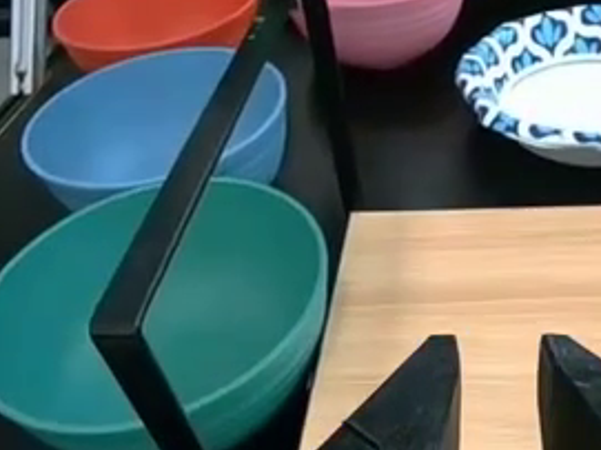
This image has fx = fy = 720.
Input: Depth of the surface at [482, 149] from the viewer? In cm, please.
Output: Estimated at 46.8 cm.
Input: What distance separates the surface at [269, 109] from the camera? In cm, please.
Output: Maybe 43.7 cm.
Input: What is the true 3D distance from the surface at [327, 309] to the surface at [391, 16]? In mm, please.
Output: Around 265 mm, point to point.
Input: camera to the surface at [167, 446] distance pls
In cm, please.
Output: 16.4 cm or so.
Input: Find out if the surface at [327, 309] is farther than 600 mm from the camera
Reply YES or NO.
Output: NO
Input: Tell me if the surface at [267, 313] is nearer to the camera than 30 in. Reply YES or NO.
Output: YES
